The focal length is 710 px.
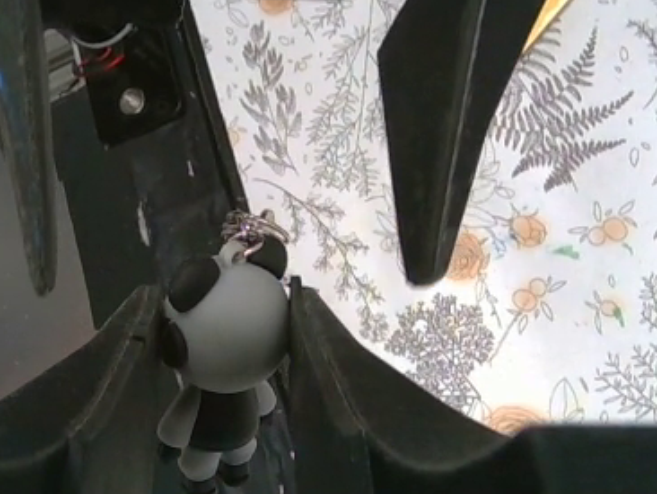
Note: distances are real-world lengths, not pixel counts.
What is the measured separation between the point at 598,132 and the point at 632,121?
1.8 cm

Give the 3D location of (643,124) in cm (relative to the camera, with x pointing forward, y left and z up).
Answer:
(40.7, -17.1, 6.8)

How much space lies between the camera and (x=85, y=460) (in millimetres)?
62

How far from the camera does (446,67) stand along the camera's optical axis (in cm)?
16.5

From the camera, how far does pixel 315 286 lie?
0.442m

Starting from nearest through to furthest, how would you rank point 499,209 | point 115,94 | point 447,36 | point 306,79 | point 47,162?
point 47,162 < point 447,36 < point 499,209 < point 306,79 < point 115,94

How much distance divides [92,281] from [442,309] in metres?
0.240

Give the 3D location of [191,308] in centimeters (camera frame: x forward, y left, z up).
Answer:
(13.0, 2.6, -1.1)

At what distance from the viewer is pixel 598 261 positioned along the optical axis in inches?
15.91

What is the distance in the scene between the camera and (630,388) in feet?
1.288

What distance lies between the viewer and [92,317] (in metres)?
0.482

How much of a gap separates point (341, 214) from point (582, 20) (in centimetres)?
17.9

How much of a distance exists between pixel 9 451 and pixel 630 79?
0.429 m

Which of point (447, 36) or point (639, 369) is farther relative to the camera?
point (639, 369)

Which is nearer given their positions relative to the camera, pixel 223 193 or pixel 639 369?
pixel 639 369

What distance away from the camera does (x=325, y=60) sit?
1.508 ft

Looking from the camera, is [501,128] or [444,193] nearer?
[444,193]

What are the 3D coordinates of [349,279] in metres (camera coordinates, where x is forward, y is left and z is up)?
(0.437, -0.011, -0.019)

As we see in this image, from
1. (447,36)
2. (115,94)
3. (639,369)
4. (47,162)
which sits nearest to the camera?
(47,162)

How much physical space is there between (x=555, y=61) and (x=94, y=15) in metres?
0.316

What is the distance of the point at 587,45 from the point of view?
0.420 metres

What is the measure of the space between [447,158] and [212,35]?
1.180ft

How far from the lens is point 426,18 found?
17.6 centimetres
